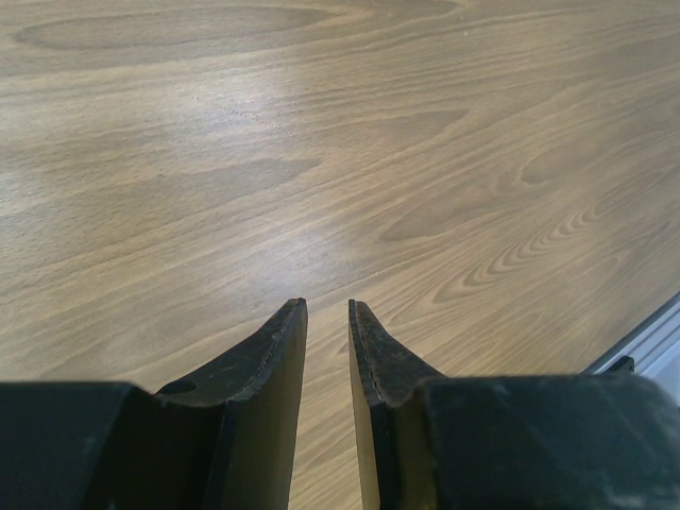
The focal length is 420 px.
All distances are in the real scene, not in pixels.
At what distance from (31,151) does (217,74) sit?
0.093 metres

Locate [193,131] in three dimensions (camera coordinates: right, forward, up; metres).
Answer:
(-0.077, 0.214, 0.067)

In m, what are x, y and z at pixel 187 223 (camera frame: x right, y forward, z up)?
(-0.083, 0.221, 0.020)

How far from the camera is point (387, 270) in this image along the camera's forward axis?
0.300m

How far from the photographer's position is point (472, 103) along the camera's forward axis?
315 millimetres

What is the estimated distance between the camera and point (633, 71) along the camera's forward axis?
0.429m

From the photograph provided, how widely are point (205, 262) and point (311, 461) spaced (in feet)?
0.546

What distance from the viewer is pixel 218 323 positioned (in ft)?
0.789

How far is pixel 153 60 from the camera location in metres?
0.198

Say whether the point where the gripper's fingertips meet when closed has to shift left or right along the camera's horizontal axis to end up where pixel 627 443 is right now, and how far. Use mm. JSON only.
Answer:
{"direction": "right", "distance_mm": 27}

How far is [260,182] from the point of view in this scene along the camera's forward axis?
23.8 cm

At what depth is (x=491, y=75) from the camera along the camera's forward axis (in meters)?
0.320

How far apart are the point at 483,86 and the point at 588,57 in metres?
0.146

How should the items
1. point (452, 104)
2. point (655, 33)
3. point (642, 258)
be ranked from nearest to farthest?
point (452, 104), point (655, 33), point (642, 258)

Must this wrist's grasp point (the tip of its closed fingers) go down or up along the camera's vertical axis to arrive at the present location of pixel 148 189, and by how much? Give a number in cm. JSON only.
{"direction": "up", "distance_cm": 5.2}

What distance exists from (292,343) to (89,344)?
14.9 centimetres

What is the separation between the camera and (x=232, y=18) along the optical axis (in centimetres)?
21.3

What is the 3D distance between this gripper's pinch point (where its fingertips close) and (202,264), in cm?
10.8

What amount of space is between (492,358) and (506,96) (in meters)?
0.232

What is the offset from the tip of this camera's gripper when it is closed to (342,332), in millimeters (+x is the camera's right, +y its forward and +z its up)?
(6, 140, -33)

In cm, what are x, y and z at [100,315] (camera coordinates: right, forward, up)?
(-12.2, 20.7, -2.7)

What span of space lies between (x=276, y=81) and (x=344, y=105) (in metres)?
0.046

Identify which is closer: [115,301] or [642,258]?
[115,301]

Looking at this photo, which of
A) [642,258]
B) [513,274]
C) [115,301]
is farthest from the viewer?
[642,258]

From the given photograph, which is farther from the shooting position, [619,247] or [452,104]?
[619,247]

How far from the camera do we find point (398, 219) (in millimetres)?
297

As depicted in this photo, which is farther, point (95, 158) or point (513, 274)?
point (513, 274)
